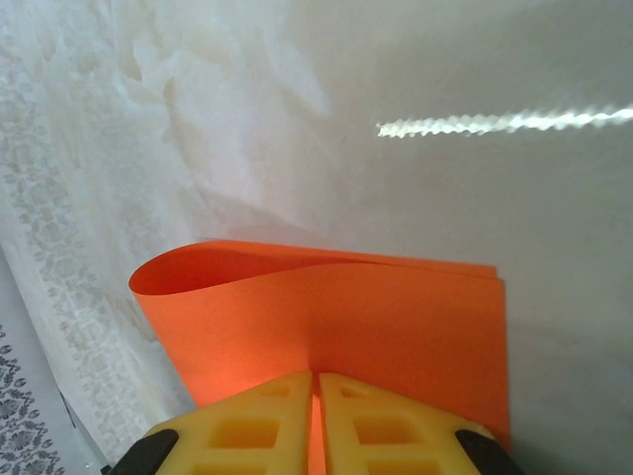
Q1. Is the spot at pixel 182,214 nearer to the camera than the sheet near 346,317, or the other way round?
A1. The sheet near 346,317.

Q2. Tell me if the spot at pixel 133,128 is beyond 6 centimeters from the camera. Write 1 for yes and 0 for no.
A2. 1

Q3. Determine whether the spot at pixel 37,203 or the spot at pixel 385,357 is closer to the camera.
A3. The spot at pixel 385,357.

Q4. Given the spot at pixel 275,45 and the spot at pixel 192,77, return the one closer to the camera.
A4. The spot at pixel 275,45.

